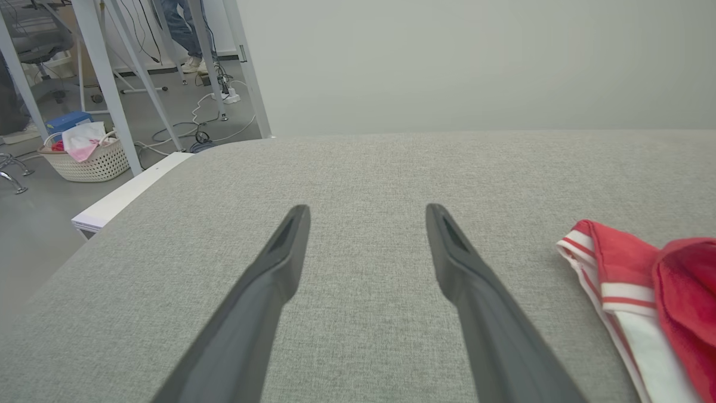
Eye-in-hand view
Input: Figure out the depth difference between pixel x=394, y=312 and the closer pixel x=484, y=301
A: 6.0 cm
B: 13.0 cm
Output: B
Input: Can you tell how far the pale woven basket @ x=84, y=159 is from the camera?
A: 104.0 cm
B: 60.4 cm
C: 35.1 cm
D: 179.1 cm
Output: A
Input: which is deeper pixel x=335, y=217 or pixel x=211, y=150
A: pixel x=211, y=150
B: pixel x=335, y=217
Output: A
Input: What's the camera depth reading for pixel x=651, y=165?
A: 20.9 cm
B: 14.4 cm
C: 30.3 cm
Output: C
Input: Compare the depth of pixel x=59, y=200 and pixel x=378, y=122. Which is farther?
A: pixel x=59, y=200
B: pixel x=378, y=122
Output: A
